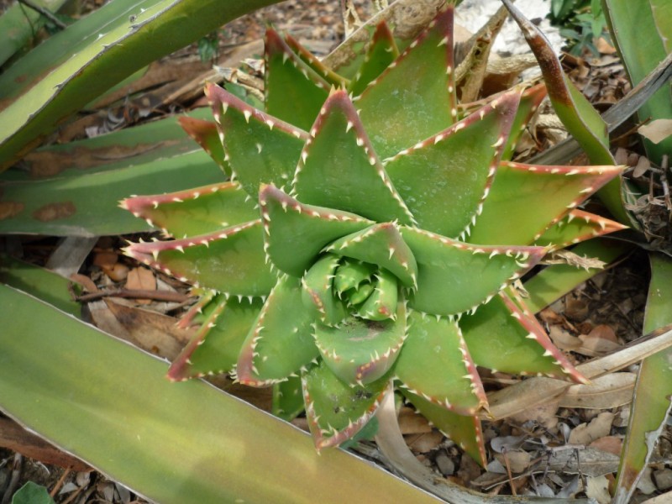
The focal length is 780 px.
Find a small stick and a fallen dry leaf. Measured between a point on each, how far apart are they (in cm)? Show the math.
Small stick: at (134, 295), depth ≈ 50.6 cm
Fallen dry leaf: at (601, 392), depth ≈ 44.1 cm
Difference in the image plane ≈ 28.7 cm
Depth difference = 50.6 - 44.1 = 6.5 cm
Straight-line distance = √(difference in the image plane² + depth difference²) = √(28.7² + 6.5²) = 29.4 cm
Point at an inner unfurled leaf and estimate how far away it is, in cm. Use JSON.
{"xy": [454, 169], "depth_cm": 35.2}
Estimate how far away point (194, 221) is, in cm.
39.5
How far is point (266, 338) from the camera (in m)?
0.369
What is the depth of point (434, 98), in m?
0.380
